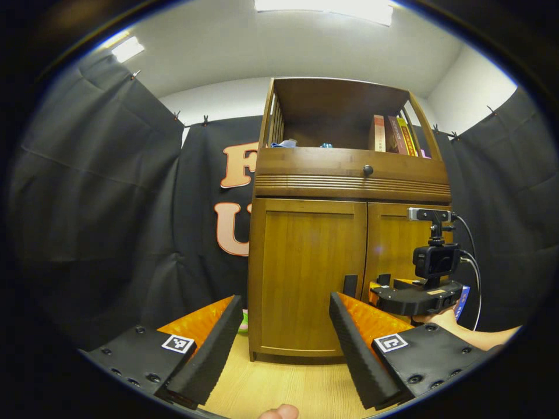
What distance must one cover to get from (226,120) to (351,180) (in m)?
1.152

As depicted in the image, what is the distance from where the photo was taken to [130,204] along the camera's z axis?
29.96 inches

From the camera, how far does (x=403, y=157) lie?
44.2 centimetres

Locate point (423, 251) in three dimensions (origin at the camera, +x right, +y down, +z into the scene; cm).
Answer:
(23.1, 7.5, 22.8)

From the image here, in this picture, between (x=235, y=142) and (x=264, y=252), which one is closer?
(x=264, y=252)

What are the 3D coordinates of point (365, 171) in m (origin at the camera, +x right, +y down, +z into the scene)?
(0.222, -0.113, 0.434)

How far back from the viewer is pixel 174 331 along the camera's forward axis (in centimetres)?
7.5

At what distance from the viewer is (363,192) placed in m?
0.444

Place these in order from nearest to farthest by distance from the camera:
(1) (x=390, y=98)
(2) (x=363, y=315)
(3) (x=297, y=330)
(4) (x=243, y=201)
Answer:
1. (2) (x=363, y=315)
2. (3) (x=297, y=330)
3. (1) (x=390, y=98)
4. (4) (x=243, y=201)

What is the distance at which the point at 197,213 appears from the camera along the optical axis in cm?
109.9

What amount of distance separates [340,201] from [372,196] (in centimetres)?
8.8

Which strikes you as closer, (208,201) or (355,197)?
(355,197)

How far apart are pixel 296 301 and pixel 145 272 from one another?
0.864m

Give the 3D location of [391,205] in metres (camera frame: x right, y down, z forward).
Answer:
(0.291, -0.014, 0.425)

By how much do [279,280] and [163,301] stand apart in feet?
2.821

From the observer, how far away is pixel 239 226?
102.4cm

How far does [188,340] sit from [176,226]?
44.41 inches

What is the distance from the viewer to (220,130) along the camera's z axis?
1182 millimetres

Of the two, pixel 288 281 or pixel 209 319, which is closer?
pixel 209 319

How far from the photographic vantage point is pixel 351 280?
0.377 m

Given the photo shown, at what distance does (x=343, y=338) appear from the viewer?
92 millimetres

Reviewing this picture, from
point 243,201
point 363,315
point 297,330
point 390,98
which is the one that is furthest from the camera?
point 243,201

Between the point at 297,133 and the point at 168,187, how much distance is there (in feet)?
2.871
